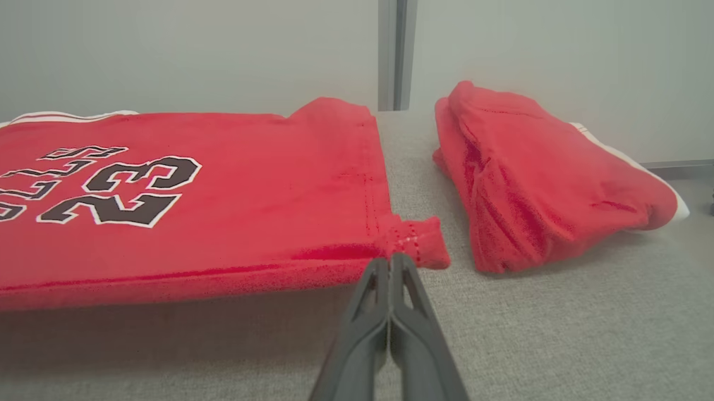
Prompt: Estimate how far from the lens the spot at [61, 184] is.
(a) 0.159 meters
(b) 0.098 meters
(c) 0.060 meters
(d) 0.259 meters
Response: d

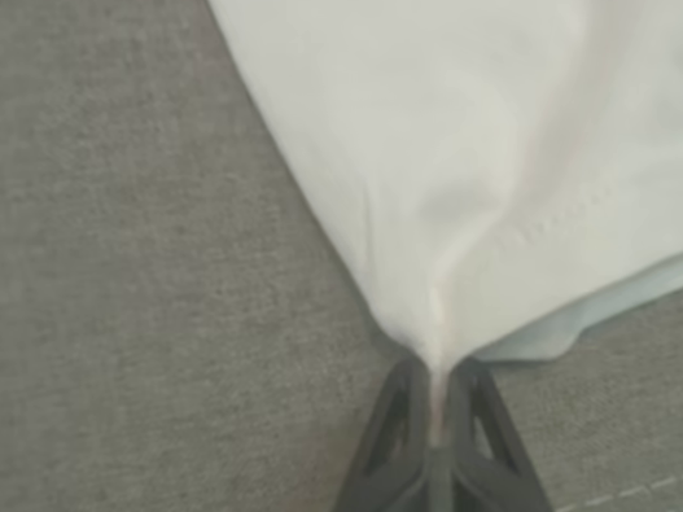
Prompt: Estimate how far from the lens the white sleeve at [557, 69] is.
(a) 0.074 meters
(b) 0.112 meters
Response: b

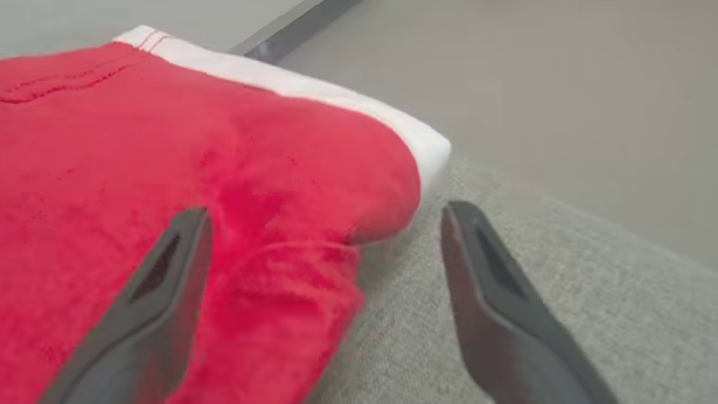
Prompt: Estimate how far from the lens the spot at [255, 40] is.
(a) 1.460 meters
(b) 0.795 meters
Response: b

